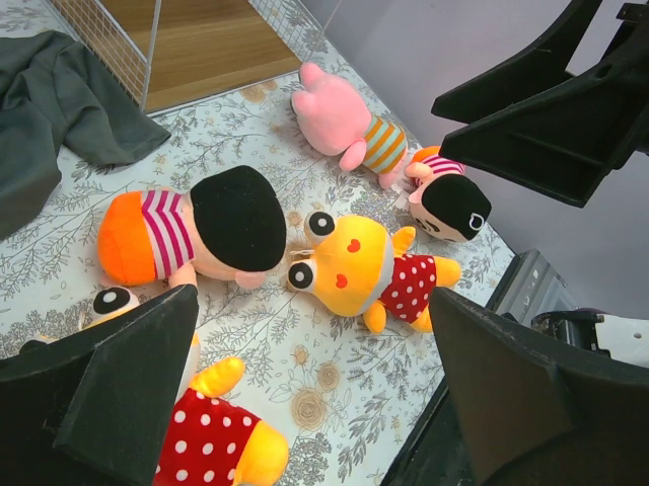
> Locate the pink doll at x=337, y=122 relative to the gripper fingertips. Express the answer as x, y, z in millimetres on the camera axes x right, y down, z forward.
(29, -184, 379)
